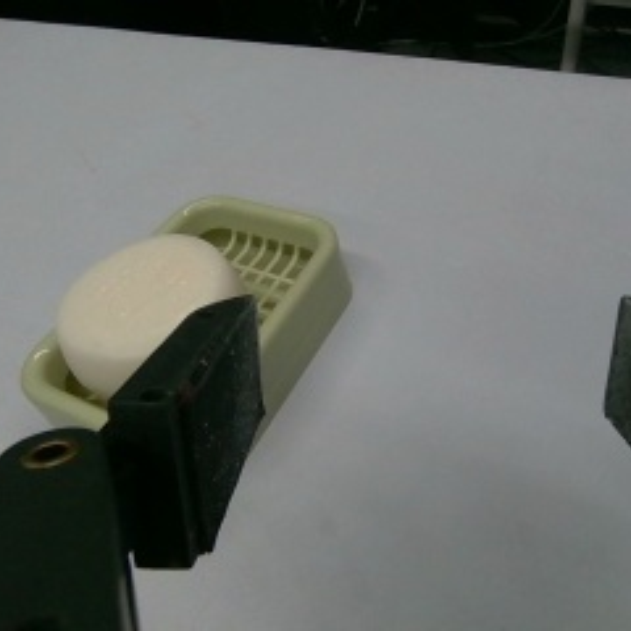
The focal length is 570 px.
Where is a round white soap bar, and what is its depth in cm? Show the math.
Pixel: (169, 274)
Endpoints: (65, 359), (210, 247)
Size in the image = √((210 - 65)² + (359 - 247)²) = 183 px
Real size ≈ 6.2 cm
Depth = focal length · real size / size in the image = 570 · 6.2 / 183 = 19.3 cm
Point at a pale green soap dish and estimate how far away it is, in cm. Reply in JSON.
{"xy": [280, 243], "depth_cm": 25.9}
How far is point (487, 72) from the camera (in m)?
0.384
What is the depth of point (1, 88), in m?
0.445
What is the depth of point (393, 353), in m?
0.238
